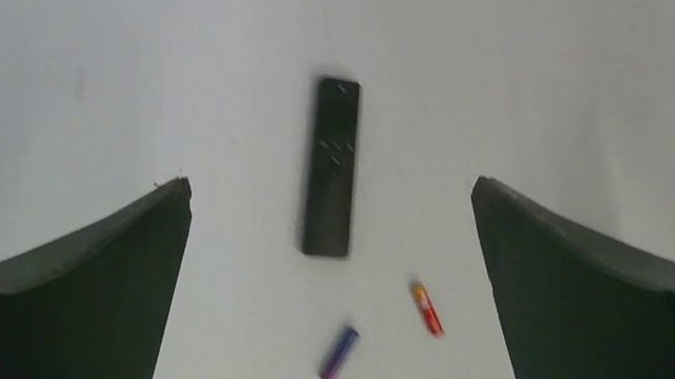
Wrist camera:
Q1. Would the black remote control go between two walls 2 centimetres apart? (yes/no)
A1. no

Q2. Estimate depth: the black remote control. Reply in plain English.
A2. The black remote control has a depth from the camera of 38.1 centimetres.

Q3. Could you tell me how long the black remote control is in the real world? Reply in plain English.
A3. Taking its longest dimension, the black remote control measures about 14.3 centimetres.

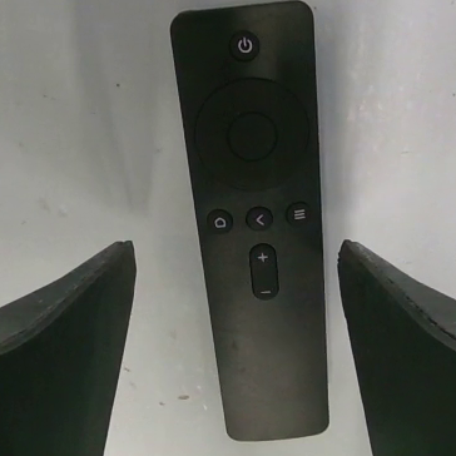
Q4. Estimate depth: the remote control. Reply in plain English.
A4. The remote control has a depth from the camera of 12.8 centimetres.

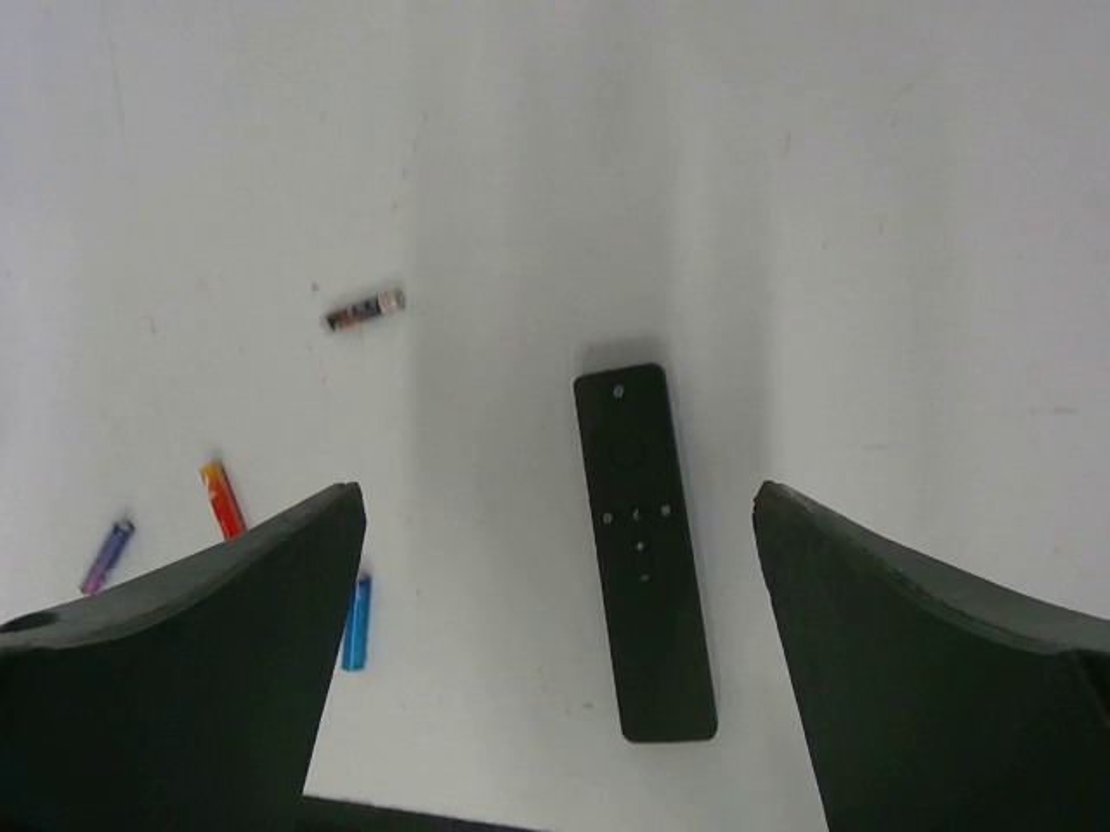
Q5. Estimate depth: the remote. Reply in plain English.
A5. The remote has a depth from the camera of 27.1 centimetres.

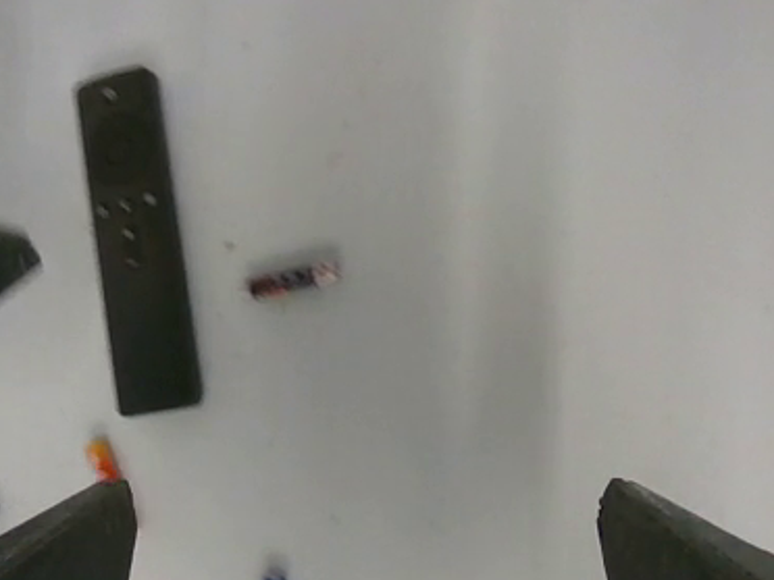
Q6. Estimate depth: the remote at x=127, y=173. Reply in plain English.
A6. The remote at x=127, y=173 has a depth from the camera of 34.9 centimetres.

